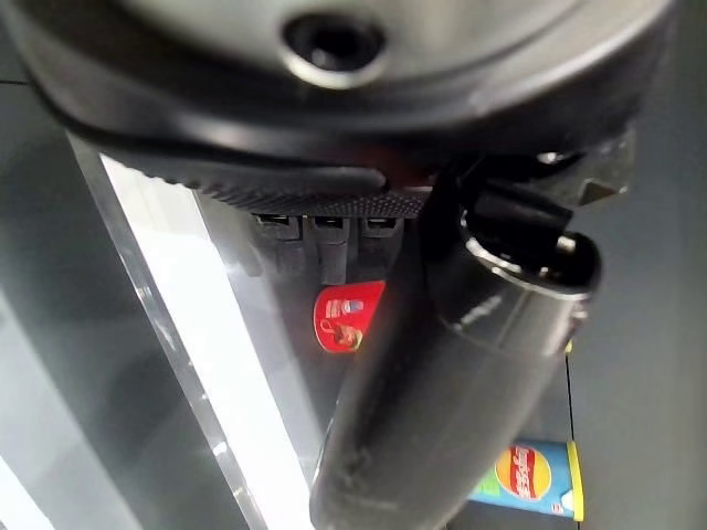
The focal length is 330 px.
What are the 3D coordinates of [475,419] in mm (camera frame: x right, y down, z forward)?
(20, 27, 64)

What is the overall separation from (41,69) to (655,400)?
1.706 feet

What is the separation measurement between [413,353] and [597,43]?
0.172 ft

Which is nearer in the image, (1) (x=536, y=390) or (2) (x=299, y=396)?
(1) (x=536, y=390)

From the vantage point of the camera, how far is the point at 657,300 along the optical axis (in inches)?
13.22

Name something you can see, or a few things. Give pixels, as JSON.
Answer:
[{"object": "red can", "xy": [345, 316]}]

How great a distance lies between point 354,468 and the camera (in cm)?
7.4

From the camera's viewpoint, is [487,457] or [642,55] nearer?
[642,55]

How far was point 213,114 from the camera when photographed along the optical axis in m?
0.049

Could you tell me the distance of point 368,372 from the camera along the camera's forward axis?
0.071 m

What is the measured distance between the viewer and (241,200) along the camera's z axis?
0.250 ft

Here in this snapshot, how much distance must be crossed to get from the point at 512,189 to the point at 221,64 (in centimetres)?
5.0

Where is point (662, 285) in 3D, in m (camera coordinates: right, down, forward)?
(0.288, 0.007, 0.330)

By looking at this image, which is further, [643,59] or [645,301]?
[645,301]

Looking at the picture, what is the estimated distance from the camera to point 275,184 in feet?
0.213

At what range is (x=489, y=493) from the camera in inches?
12.30

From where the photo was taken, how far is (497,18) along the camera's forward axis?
0.041 metres

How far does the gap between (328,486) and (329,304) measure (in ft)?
0.689
